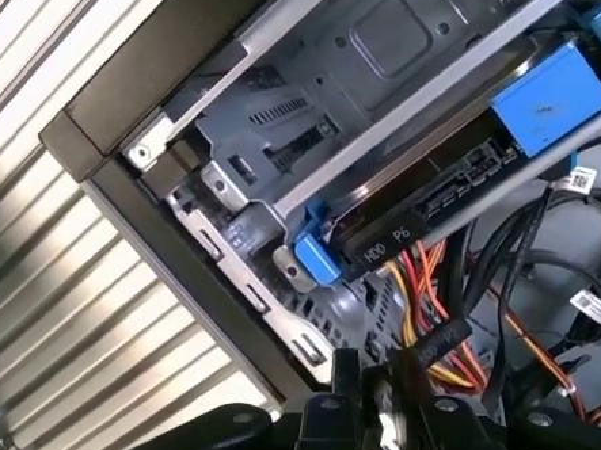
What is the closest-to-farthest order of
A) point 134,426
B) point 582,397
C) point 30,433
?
point 582,397, point 134,426, point 30,433

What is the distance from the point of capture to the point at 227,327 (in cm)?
17.3

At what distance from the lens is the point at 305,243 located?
16.8 centimetres

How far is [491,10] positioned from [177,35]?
0.198 meters

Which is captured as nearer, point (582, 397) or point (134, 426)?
point (582, 397)

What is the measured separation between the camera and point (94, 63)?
341 millimetres

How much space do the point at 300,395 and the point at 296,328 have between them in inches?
0.89

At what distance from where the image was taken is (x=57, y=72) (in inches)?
13.74

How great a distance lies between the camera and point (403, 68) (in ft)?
0.975

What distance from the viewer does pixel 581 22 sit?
0.456 feet

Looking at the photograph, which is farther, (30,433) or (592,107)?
(30,433)

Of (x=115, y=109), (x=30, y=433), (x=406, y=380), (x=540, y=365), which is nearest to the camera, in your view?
(x=406, y=380)

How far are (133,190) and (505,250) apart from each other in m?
0.189

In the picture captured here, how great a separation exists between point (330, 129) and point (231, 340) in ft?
0.540

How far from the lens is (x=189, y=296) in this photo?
0.566 ft

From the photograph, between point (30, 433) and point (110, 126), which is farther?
point (30, 433)

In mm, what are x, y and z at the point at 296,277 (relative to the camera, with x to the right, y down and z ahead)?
(-1, 17, 176)

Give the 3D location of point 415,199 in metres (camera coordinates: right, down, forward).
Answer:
(0.036, -0.008, 0.165)

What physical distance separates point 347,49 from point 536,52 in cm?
16.8

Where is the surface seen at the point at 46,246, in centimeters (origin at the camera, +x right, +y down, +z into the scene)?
(-18.2, 1.5, 39.5)

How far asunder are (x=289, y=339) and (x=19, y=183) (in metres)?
0.292

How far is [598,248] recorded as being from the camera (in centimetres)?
30.0

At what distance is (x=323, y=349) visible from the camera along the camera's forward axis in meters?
0.172
